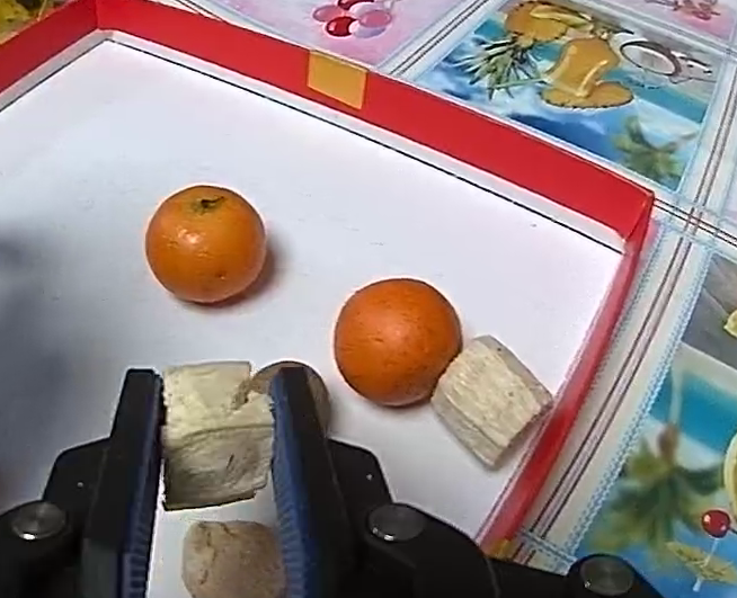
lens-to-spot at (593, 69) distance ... 309 mm
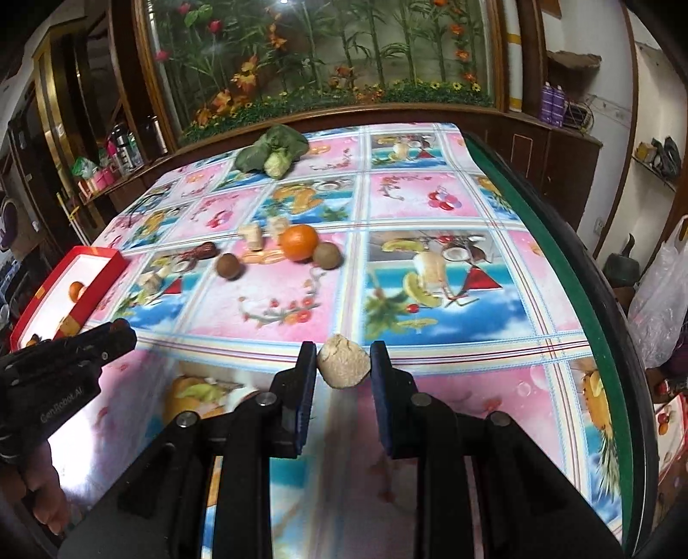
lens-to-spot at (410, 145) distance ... 413 mm
